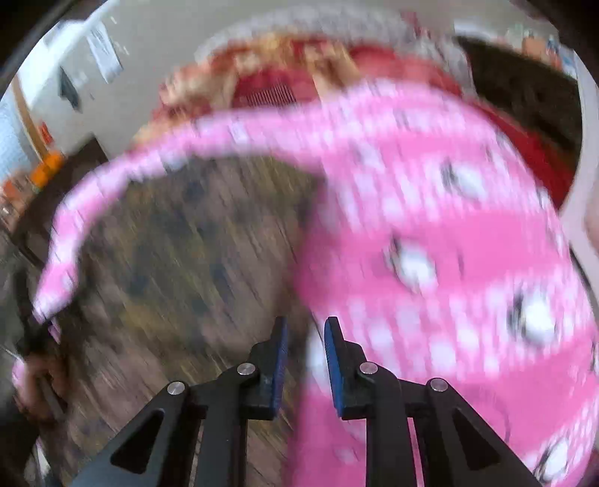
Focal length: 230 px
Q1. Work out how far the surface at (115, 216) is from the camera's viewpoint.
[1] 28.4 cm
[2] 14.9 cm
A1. 1

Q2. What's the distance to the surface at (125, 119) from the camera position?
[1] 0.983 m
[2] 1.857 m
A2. 1

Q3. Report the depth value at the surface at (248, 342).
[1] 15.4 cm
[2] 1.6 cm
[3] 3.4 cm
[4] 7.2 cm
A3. 1

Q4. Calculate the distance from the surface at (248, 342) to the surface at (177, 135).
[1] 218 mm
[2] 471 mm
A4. 2

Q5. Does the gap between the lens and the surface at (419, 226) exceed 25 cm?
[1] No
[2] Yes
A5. 1

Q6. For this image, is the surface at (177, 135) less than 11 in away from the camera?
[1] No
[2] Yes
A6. 1

